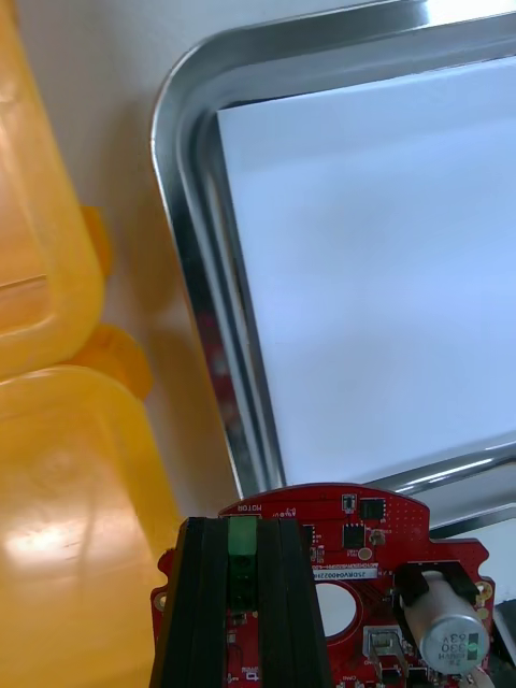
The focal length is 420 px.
The photo places the surface at (186,359) at a depth of 21.3 cm.
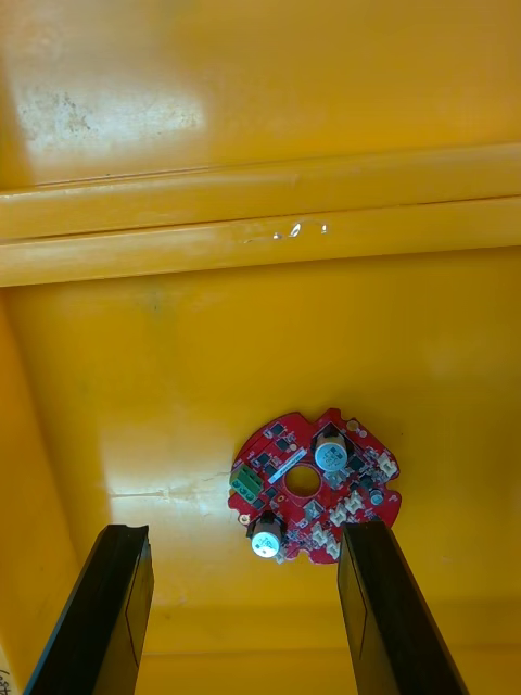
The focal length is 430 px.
The photo places the board at (314,484) at a depth of 23.7 cm.
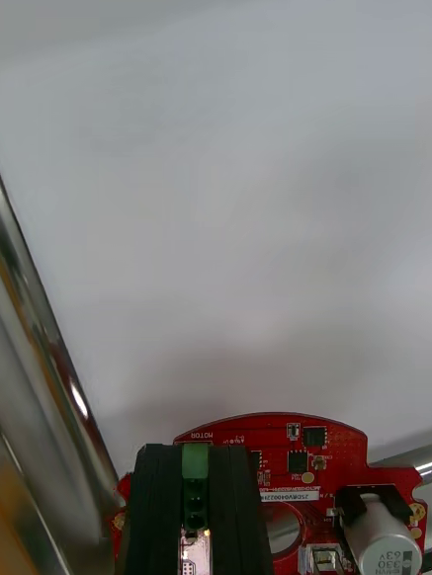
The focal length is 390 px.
The photo places the surface at (185,384) at a depth of 14.9 cm.
